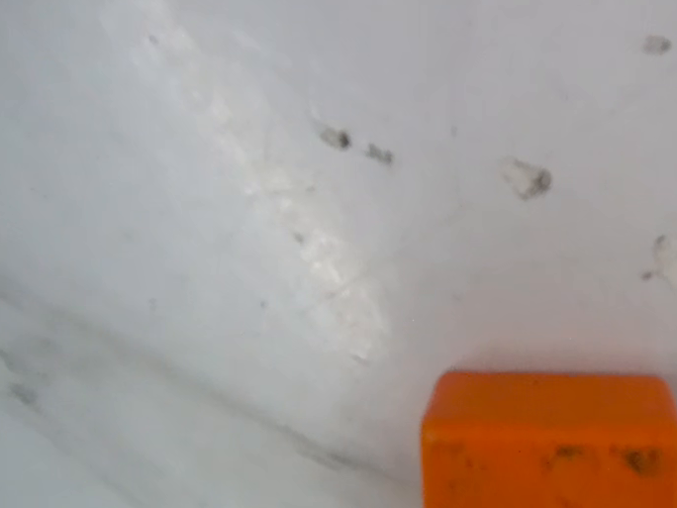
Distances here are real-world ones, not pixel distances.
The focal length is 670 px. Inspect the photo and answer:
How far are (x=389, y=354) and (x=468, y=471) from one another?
0.019 m

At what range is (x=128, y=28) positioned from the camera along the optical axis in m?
0.082

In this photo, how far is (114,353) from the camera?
0.093m

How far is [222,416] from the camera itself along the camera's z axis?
92mm

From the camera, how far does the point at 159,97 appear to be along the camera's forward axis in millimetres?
83

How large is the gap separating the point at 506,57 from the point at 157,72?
1.47 inches

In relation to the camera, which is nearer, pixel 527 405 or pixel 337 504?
pixel 527 405

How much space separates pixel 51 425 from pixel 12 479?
0.036 ft

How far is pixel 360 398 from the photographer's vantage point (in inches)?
3.37

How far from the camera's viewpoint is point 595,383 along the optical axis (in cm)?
7.3

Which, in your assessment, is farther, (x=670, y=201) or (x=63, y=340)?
(x=63, y=340)

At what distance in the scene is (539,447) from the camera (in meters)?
0.065

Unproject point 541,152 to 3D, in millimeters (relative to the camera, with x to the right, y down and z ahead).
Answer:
(22, -10, 71)

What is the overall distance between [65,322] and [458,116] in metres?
0.054

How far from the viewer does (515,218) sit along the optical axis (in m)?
0.074

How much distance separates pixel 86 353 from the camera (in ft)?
0.310

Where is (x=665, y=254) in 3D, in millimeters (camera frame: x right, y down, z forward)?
(37, 0, 69)

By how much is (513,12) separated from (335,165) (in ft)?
0.081

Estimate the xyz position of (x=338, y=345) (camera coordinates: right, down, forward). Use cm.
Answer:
(0.1, 1.1, 8.4)

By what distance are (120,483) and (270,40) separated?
0.192ft

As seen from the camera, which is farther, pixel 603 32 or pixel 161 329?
pixel 161 329
